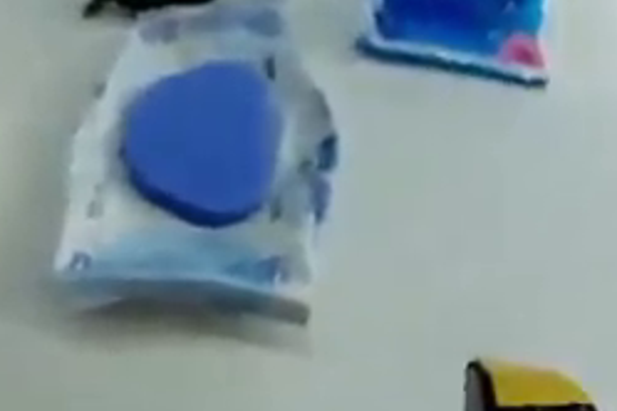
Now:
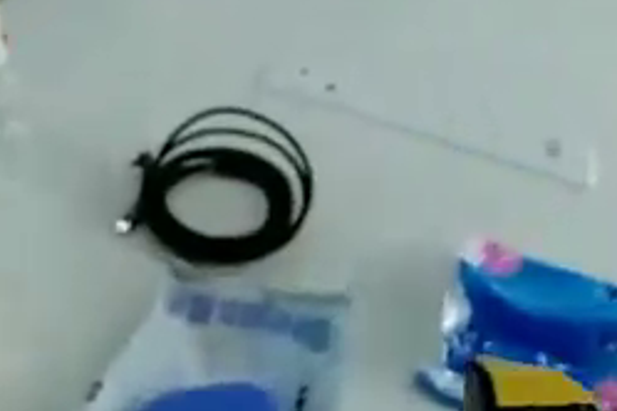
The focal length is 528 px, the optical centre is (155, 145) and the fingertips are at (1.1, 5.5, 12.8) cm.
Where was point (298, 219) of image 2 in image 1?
out of view
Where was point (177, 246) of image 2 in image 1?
[137, 6]
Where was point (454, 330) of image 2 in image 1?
[374, 13]
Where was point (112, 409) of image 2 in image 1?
[120, 99]
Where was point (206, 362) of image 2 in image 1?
[185, 61]
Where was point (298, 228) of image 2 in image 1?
out of view
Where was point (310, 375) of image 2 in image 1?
[271, 50]
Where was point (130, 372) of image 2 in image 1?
[125, 77]
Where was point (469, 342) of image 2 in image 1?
[388, 23]
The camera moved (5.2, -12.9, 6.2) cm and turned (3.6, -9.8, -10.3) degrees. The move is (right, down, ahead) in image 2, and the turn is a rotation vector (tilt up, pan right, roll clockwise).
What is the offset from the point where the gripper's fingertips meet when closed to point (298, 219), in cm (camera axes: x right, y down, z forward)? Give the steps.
Same point in image 1: out of view, so can't triangulate
Depth by eye ≈ 29.7 cm
Right of the camera ≈ 8.3 cm
Down from the camera ≈ 4.3 cm
From the fingertips = (right, down, depth) − fingertips = (8.3, 4.3, 29.7) − (1.1, 5.5, 12.8) = (7.2, -1.2, 16.9) cm
Would the fingertips close on that exact spot? no
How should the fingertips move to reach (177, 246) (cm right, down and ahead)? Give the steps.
Same point in image 1: (137, 6)
Lens distortion: small
With the camera's turn undone = (137, 6) rotated by (-3.6, 9.8, 10.3) degrees = (249, 46)
Disparity in y = 46 − 246 = -200 px
Pixels from centre = 46 − 145 = -99 px
Depth = (focal length × move down − pixels from centre × move ahead) / disparity = (528 × (-12.9) − (-99) × 6.2) / (-200) = (-6811.2 − (-613.8)) / (-200) = -6197.4 / (-200) = 31.0 cm
Right of the camera = (x − centre x) × depth / focal length = (177 − 155) × 31.0 / 528 = 1.3 cm
Down from the camera = (y − centre y) × depth / focal length = (246 − 145) × 31.0 / 528 = 5.9 cm
From the fingertips = (right, down, depth) − fingertips = (1.3, 5.9, 31.0) − (1.1, 5.5, 12.8) = (0.2, 0.4, 18.2) cm
Would the fingertips close on that exact spot? no
